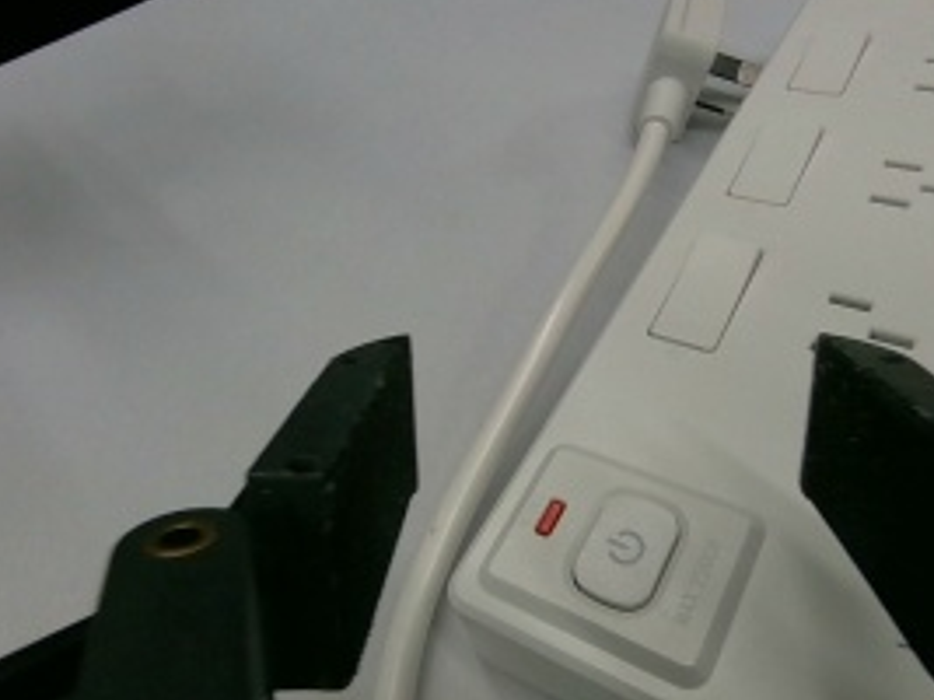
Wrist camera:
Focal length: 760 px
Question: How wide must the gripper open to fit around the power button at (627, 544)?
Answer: 13 millimetres

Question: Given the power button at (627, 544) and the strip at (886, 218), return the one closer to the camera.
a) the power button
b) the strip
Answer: a

